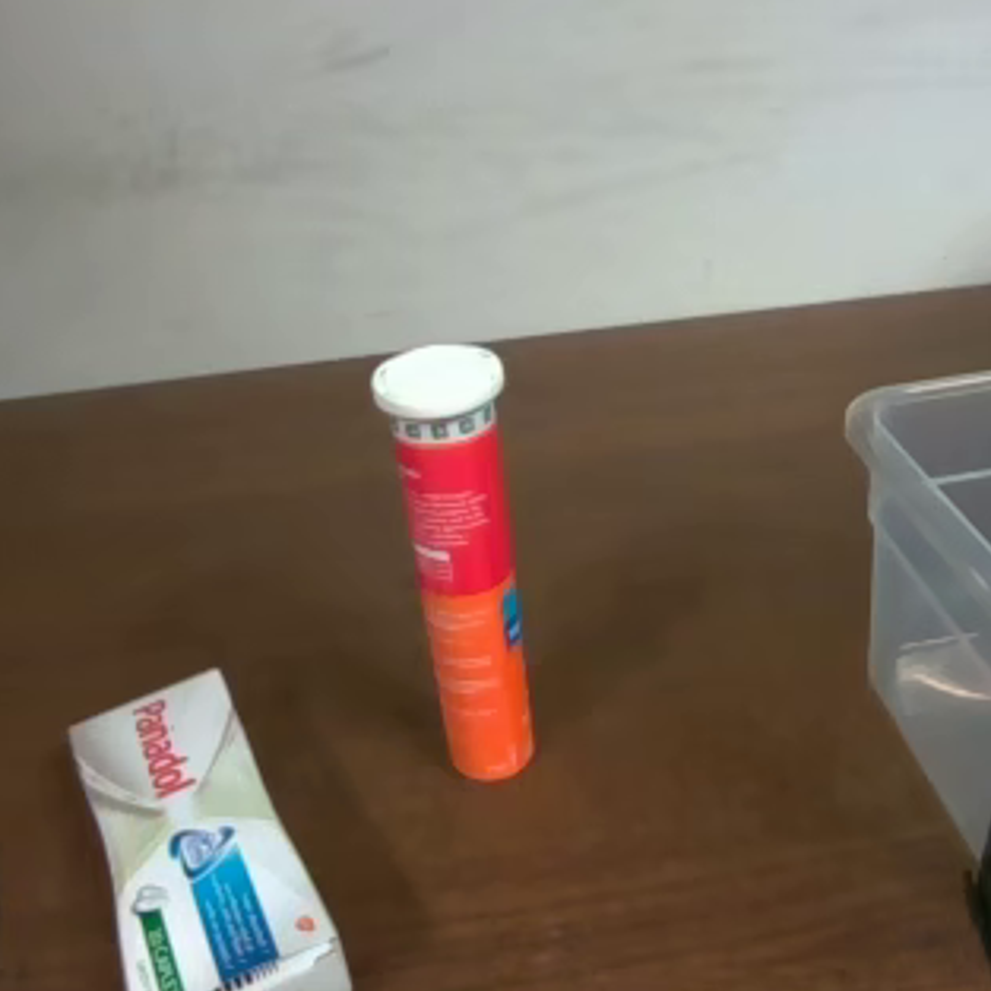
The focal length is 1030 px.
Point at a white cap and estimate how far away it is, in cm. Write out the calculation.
Pixel: (438, 381)
Edge pixels: (372, 383), (501, 383)
Size in the image = 501 - 372 = 129 px
Real size ≈ 3.4 cm
Distance from the camera = focal length × real size / size in the image = 1030 × 3.4 / 129 = 27.1 cm
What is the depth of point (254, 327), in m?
0.631
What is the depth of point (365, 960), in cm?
27.7
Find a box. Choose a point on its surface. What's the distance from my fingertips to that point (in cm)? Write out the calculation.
Where the fingertips would meet: pixel (484, 842), depth ≈ 9.5 cm
Box: pixel (226, 932), depth ≈ 25.0 cm
Ahead = object depth - fingertip depth = 25.0 - 9.5 = 15.5 cm
Right of the fingertips ≈ -6.4 cm
Down from the fingertips ≈ 7.7 cm
Straight-line distance = √(ahead² + right² + down²) = √(15.5² + (-6.4)² + 7.7²) = 18.5 cm
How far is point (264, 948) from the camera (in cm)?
24.6
